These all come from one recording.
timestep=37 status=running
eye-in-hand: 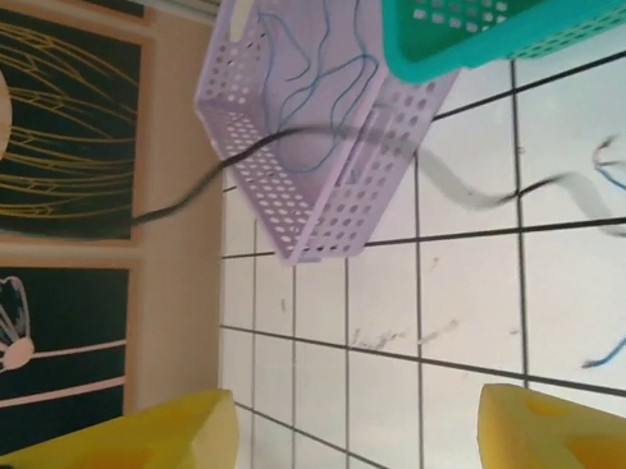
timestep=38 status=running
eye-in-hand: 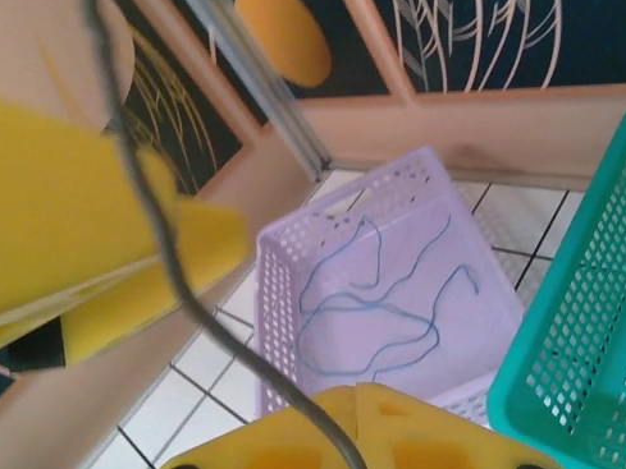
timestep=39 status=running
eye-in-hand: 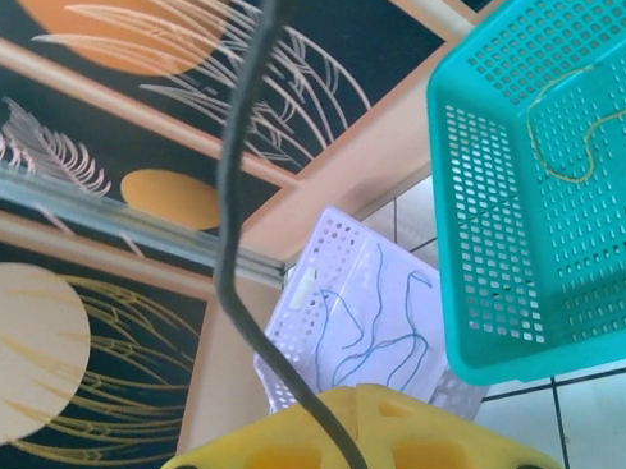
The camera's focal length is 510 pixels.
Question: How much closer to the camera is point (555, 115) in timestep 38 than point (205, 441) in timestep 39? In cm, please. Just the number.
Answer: 27.8

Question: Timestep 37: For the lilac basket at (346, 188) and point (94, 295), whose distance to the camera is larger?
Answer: point (94, 295)

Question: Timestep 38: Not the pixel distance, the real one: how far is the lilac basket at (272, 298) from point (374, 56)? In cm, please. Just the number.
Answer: 33.6

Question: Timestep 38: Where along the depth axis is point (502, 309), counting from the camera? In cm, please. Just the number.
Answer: 49.7

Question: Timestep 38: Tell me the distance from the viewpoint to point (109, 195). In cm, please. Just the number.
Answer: 7.0

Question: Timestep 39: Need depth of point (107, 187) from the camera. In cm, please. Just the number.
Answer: 82.9

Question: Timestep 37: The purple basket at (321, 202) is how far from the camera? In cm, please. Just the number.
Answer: 40.3

